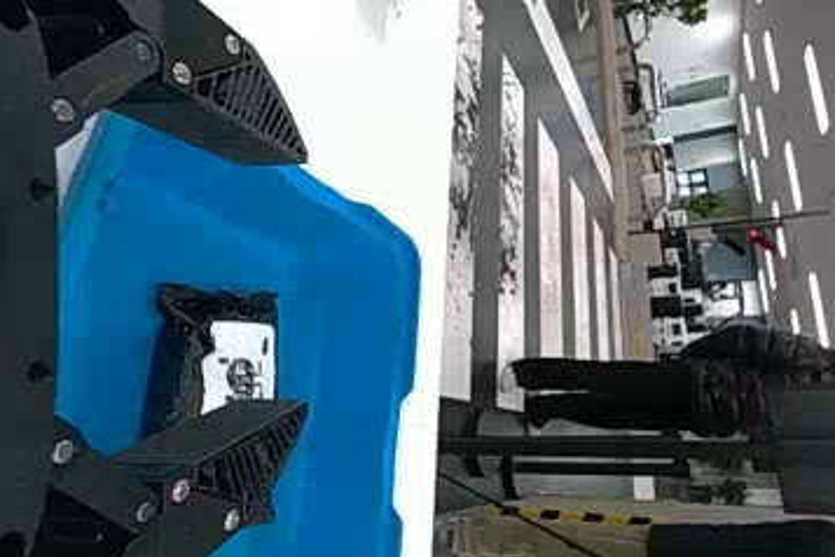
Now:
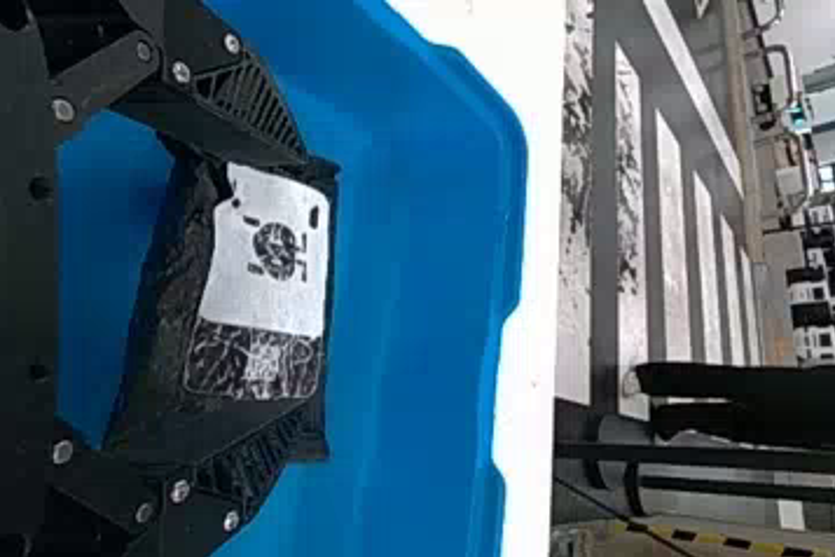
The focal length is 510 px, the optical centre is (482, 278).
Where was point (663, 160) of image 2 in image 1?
[543, 166]
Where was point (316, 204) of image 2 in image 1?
[266, 335]
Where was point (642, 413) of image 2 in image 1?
[517, 404]
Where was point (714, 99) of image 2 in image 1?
[591, 108]
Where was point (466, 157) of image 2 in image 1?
[374, 273]
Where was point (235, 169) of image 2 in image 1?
[214, 327]
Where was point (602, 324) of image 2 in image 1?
[483, 323]
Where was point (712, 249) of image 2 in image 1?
[584, 249]
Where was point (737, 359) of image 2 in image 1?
[603, 349]
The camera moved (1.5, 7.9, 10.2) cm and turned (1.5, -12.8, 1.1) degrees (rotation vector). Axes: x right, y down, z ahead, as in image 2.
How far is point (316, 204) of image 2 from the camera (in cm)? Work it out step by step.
In image 1: (266, 335)
Lens distortion: small
Without the rotation = (266, 335) rotated by (-1.5, 12.8, -1.1) degrees = (391, 347)
Disparity in y = 347 - 204 = 143 px
Pixels from centre = 347 - 278 = 69 px
Depth = (focal length * move down - pixels from centre * move ahead) / disparity = (510 * 7.9 - 69 * 10.2) / 143 = (4029 - 703.8) / 143 = 3325.2 / 143 = 23.3 cm
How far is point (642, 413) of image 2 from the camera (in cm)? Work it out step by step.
In image 1: (517, 404)
Lens distortion: small
Without the rotation = (517, 404) rotated by (-1.5, 12.8, -1.1) degrees = (639, 422)
Disparity in y = 422 - 413 = 9 px, too small to triangulate
Depth: about 268.0 cm
